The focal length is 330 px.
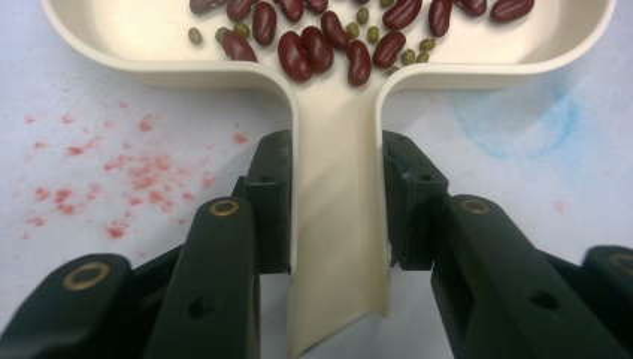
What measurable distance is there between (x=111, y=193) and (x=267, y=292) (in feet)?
0.204

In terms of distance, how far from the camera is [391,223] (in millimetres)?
85

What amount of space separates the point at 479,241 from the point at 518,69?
0.194 feet

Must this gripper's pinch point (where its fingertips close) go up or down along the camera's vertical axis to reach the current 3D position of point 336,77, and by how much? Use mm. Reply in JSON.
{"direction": "up", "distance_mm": 29}

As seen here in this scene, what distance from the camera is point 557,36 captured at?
0.353 ft

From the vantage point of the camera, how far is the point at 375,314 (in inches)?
3.82

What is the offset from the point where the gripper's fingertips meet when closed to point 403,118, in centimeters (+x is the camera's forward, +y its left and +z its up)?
(0.4, -2.5, 1.6)

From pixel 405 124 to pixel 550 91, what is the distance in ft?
0.183

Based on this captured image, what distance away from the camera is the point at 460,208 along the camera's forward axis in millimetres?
72

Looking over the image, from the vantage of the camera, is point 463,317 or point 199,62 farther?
point 199,62

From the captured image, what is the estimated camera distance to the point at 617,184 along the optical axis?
114mm

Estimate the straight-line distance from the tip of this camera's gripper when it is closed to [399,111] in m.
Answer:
0.030

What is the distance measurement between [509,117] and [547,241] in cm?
4.5

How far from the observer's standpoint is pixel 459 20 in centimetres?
10.9

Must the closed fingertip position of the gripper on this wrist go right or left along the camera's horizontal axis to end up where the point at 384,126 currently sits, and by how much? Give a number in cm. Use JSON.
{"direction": "right", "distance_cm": 1.7}

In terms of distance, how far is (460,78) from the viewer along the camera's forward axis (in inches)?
3.80

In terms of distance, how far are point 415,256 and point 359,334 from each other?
0.111 ft

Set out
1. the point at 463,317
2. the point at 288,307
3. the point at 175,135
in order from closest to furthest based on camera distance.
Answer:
the point at 463,317
the point at 288,307
the point at 175,135

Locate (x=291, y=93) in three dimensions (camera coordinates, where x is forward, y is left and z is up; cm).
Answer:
(9.2, 0.7, 2.4)

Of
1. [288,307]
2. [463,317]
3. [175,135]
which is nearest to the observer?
[463,317]

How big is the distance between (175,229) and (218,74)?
2.09 inches

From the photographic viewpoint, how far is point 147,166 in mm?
109

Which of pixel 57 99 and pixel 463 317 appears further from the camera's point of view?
pixel 57 99

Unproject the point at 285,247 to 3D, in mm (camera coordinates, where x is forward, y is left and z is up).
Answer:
(79, 8, -16)

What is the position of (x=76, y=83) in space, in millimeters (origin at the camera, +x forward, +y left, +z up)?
(112, 84, 34)

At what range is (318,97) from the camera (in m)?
0.105
